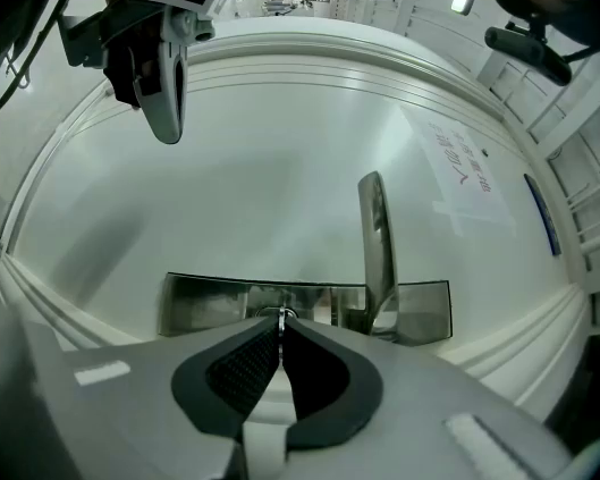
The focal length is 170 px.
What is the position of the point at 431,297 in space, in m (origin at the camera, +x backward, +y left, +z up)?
(-0.173, -0.156, -0.069)

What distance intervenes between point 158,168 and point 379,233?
320 mm

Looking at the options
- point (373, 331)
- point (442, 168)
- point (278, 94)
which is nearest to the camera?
point (373, 331)

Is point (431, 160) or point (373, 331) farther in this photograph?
point (431, 160)

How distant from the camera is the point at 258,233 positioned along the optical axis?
0.617 ft

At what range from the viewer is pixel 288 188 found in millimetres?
210

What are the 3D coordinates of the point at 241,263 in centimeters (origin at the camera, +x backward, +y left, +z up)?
(-17.5, 6.3, -2.6)

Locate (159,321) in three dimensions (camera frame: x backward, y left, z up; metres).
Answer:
(-0.144, 0.152, -0.091)

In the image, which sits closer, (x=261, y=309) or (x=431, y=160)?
(x=261, y=309)

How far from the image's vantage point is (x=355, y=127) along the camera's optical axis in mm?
265

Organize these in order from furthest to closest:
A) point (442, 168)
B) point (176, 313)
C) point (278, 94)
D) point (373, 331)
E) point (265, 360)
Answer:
point (278, 94)
point (442, 168)
point (176, 313)
point (373, 331)
point (265, 360)

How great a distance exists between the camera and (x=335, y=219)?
0.200 m

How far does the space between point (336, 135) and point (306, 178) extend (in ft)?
0.359

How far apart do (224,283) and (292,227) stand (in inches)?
3.75

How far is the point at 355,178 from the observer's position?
0.733ft

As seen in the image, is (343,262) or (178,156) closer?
(343,262)

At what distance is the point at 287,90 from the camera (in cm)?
30.0

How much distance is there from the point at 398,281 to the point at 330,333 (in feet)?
0.453

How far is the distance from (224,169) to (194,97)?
0.286m

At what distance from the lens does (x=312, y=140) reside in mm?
245

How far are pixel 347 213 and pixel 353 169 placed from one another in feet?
0.246

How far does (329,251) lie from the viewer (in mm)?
187

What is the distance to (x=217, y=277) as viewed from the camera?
16.8 centimetres
